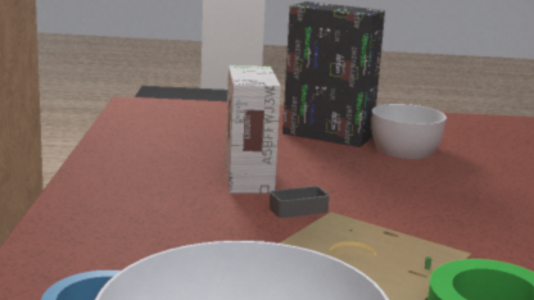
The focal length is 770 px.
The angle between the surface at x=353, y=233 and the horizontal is 0 deg.
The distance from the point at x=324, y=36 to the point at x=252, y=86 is 26.3 cm.
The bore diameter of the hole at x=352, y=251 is 4.8 cm.
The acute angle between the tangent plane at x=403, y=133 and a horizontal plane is 86 deg.
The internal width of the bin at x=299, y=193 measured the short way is 3.1 cm.
